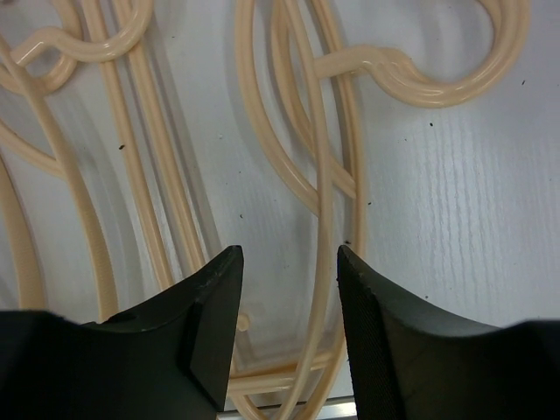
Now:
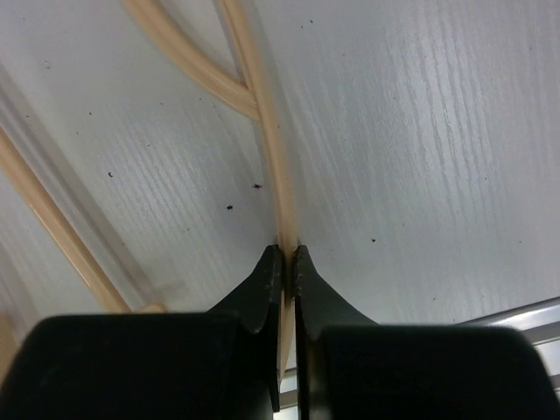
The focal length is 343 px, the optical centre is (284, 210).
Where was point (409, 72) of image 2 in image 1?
[467, 182]
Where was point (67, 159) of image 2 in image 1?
[213, 200]
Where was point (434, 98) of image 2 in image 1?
[482, 201]
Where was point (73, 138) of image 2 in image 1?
[222, 186]
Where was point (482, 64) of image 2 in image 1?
[517, 184]
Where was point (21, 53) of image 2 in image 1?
[206, 127]
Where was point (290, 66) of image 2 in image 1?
[387, 165]
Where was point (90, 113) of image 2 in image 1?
[240, 172]
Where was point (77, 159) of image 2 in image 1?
[220, 201]
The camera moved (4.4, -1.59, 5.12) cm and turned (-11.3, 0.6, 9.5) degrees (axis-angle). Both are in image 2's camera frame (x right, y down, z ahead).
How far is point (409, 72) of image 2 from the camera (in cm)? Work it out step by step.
Same point in image 1: (467, 182)
Lens distortion: small
With the camera's turn undone = (467, 182) rotated by (11.3, -0.6, -9.5) degrees = (457, 81)
Shift in x = 457 - 409 = 48 px
Pixels from centre = 457 - 284 = 173 px
Depth = (focal length * move right - pixels from centre * move ahead) / shift = (343 * 4.4 - 173 * 5.12) / 48 = (1509.2 - 885.76) / 48 = 623.44 / 48 = 13.0 cm
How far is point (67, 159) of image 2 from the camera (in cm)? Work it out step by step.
Same point in image 1: (213, 200)
Lens distortion: small
With the camera's turn undone = (213, 200) rotated by (11.3, -0.6, -9.5) degrees = (201, 144)
Shift in x = 201 - 67 = 134 px
Pixels from centre = 201 - 284 = -83 px
Depth = (focal length * move right - pixels from centre * move ahead) / shift = (343 * 4.4 - (-83) * 5.12) / 134 = (1509.2 - (-424.96)) / 134 = 1934.16 / 134 = 14.4 cm
